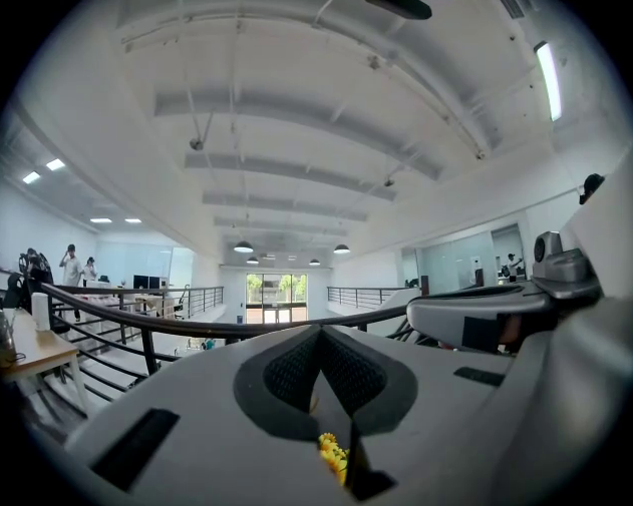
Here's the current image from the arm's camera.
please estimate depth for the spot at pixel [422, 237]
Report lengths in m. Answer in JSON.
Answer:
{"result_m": 3.22}
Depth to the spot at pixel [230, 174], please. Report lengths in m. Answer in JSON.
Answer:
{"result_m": 2.99}
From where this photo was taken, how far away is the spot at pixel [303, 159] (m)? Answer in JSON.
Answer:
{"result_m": 2.82}
